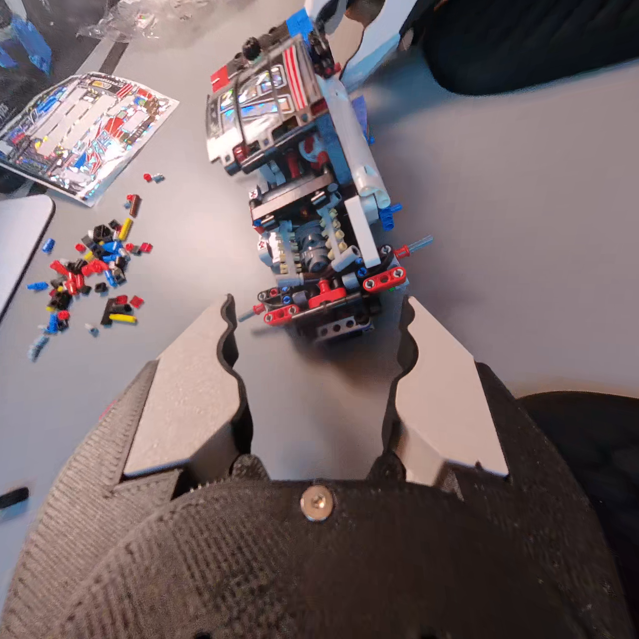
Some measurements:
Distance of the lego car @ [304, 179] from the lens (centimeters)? Approximately 15.7 centimeters.
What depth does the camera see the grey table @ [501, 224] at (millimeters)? Somewhere near 182 millimeters.
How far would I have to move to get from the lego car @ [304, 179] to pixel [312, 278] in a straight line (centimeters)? Straight line: 5.8 centimeters.
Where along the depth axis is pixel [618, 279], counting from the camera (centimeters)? Roughly 15.5 centimeters.
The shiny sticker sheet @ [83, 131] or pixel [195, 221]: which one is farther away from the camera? That's the shiny sticker sheet @ [83, 131].
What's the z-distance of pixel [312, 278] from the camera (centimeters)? 15.4 centimeters.
